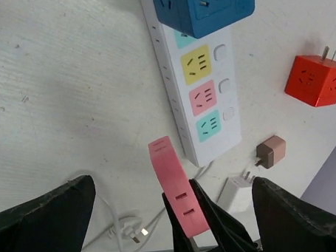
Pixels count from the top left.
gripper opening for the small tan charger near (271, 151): 5.1 centimetres
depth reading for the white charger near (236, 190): 47.8 centimetres
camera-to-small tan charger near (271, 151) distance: 47.9 centimetres
